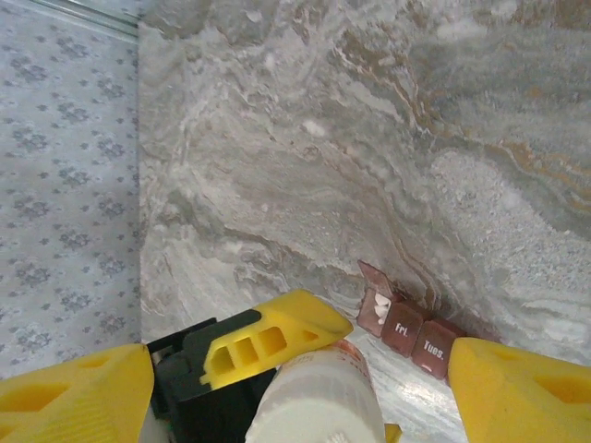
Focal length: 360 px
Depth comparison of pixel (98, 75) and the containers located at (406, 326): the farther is pixel (98, 75).
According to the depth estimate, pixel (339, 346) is 14.8 cm from the camera.
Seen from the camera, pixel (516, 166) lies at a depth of 25.1 cm.
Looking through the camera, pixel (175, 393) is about 15.7 cm away.
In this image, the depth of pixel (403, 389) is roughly 31.6 cm.
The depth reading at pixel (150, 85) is 63.7 cm.
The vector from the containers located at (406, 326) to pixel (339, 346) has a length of 15.9 cm.
